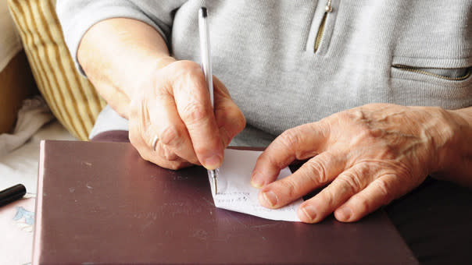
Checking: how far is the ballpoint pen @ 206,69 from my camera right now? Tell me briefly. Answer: I'd say 51.0 cm.
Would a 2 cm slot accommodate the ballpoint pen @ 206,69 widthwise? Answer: yes
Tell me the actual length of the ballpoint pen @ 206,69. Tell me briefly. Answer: Roughly 13.8 cm at its longest.
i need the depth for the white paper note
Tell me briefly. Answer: The white paper note sits about 52.1 cm away.
